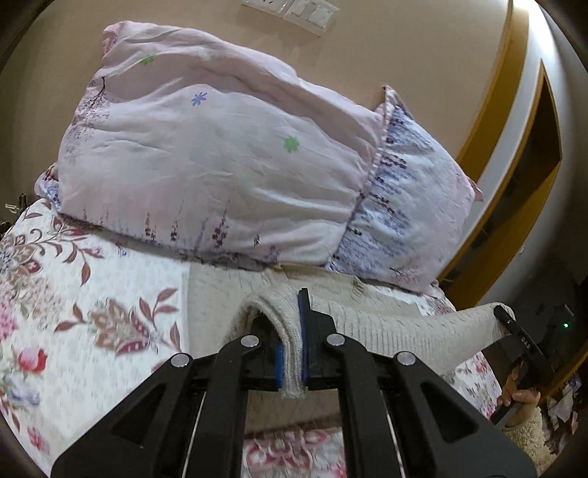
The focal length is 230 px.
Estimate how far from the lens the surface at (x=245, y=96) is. The surface at (x=245, y=96) is at a depth of 0.240 meters.
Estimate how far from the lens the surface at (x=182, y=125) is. The surface at (x=182, y=125) is at a depth of 0.224 meters.
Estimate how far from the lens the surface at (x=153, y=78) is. The surface at (x=153, y=78) is at a depth of 0.199 meters.
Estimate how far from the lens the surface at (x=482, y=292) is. The surface at (x=482, y=292) is at a depth of 1.262 meters.
